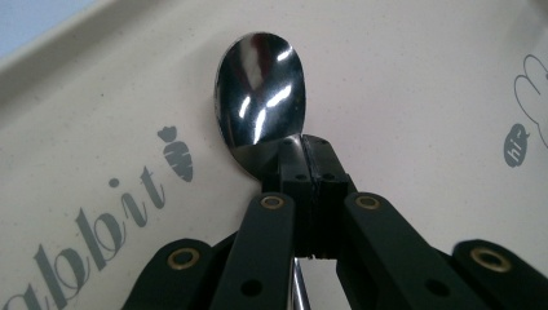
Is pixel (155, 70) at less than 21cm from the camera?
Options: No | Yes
Yes
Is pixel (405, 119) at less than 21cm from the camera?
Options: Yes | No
Yes
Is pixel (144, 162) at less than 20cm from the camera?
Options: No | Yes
Yes
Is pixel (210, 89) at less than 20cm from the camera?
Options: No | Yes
Yes
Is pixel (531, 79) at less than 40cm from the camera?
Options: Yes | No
Yes
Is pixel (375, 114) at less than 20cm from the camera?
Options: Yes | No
Yes
